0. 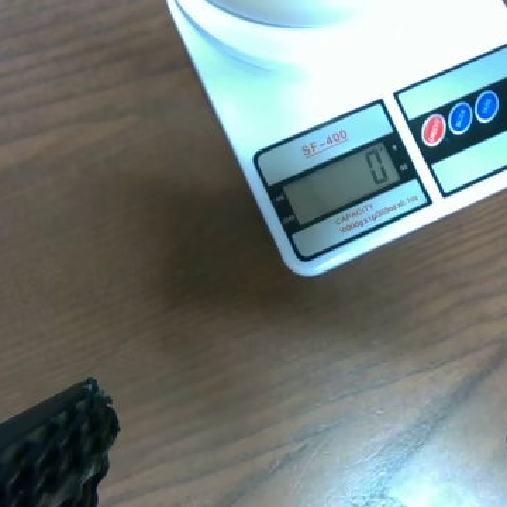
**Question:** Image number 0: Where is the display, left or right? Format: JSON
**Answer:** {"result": "right"}

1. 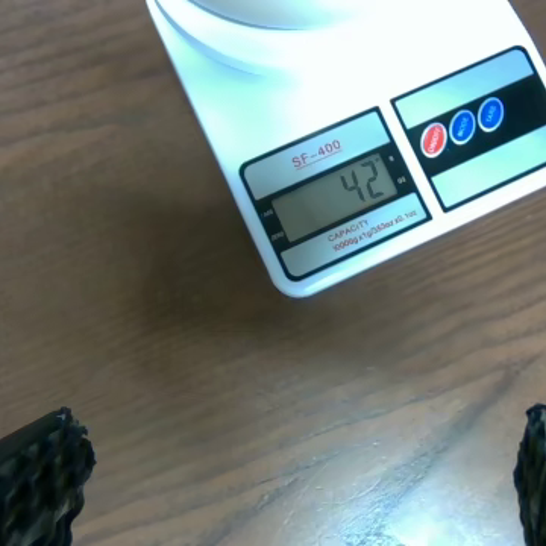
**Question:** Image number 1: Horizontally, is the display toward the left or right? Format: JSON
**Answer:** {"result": "right"}

